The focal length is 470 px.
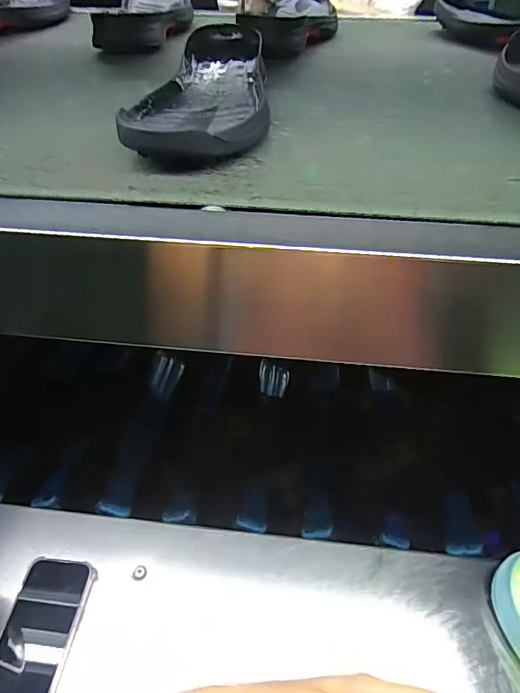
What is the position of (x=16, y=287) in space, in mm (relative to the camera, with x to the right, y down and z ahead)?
(-274, -66, 531)

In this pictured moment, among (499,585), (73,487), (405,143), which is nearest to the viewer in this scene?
(405,143)

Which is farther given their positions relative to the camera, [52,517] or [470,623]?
[52,517]

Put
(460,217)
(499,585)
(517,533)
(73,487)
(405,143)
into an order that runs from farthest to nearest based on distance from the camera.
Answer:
(73,487), (517,533), (499,585), (405,143), (460,217)

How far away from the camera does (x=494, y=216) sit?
324 millimetres

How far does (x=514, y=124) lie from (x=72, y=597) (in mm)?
676

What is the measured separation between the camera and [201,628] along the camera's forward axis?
53.4 cm

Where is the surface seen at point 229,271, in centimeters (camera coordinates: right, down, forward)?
(-3.6, -9.0, 56.8)

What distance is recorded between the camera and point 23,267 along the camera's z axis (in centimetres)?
52.5

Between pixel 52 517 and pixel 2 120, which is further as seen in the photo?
pixel 52 517

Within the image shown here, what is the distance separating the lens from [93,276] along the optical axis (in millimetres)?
526

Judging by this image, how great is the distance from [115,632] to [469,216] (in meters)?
0.535

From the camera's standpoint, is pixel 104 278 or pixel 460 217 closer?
pixel 460 217

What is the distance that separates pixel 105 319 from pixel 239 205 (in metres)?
0.280

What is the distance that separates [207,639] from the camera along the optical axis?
52.7cm

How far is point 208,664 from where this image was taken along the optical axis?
20.20 inches

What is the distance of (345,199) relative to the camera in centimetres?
34.2

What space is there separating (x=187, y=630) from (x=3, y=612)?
0.202 metres

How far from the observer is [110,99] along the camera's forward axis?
52.4 cm

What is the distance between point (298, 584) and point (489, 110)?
0.560m

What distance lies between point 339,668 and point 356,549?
124 millimetres

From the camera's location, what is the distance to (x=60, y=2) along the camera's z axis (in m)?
0.851

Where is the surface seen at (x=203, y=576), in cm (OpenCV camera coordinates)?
(-6.8, 27.5, 56.6)
